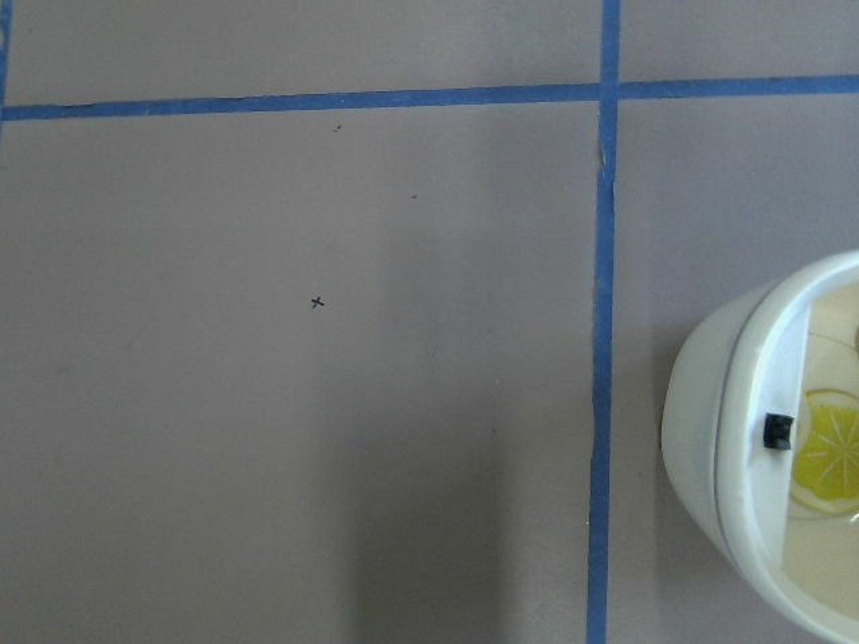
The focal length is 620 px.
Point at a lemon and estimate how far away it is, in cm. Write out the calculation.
Location: (824, 483)
Edge pixels: (824, 391), (824, 511)
Size in pixels = 511 - 391 = 120 px
Real size ≈ 6.1 cm
Depth = focal length * real size / size in pixels = 620 * 6.1 / 120 = 31.5 cm
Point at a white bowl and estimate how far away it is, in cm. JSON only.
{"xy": [741, 374], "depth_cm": 20.9}
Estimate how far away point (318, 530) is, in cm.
36.3
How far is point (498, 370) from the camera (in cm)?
35.4
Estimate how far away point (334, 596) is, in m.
0.359
